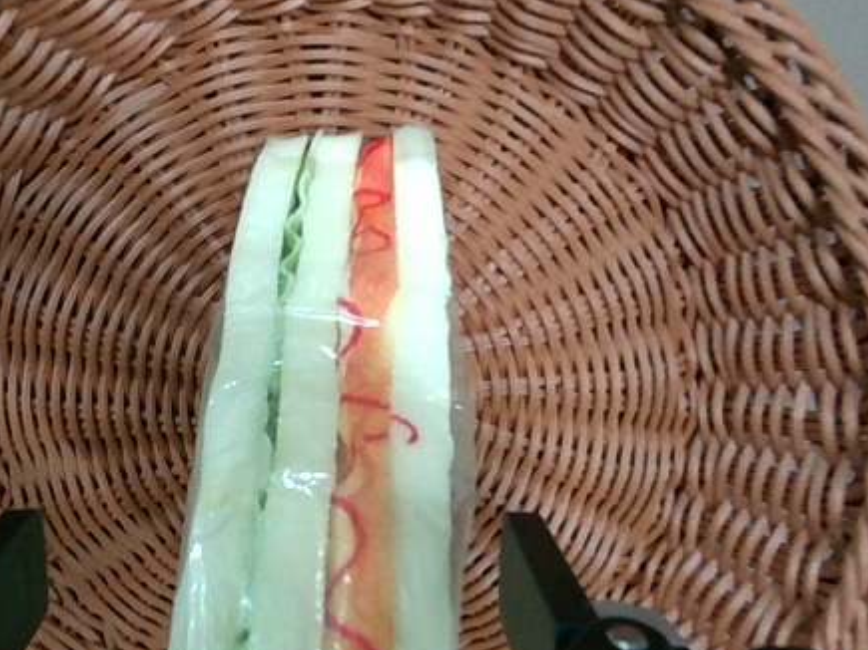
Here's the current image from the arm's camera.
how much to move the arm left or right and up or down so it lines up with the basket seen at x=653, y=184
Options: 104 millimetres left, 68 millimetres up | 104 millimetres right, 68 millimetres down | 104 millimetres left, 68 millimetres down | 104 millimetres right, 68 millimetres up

104 millimetres right, 68 millimetres up

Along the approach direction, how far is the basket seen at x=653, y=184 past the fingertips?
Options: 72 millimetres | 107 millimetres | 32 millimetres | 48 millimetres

72 millimetres

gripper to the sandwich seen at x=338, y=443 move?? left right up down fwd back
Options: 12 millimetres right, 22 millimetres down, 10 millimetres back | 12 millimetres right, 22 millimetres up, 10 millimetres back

12 millimetres right, 22 millimetres up, 10 millimetres back

